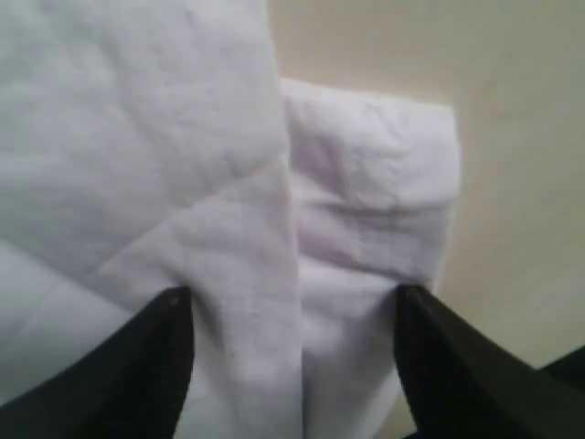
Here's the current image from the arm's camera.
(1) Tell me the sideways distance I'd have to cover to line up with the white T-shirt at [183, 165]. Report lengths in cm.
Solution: Best guess: 2.5 cm left.
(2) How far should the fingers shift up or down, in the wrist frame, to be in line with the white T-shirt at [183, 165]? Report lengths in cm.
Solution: Roughly 4.4 cm up.
